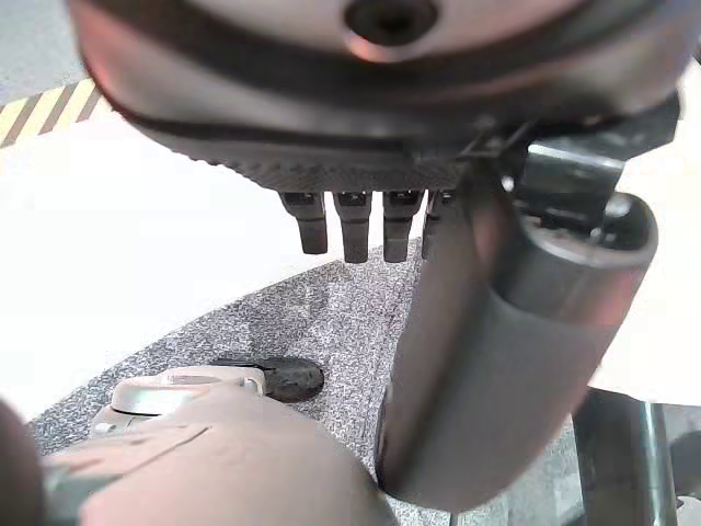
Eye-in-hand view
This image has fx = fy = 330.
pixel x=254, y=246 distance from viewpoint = 60.3 cm.
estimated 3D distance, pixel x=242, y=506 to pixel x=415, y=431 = 4.9 cm.
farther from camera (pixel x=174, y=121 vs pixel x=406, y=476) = Pixel x=406, y=476.
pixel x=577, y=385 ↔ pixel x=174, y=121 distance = 9.8 cm.
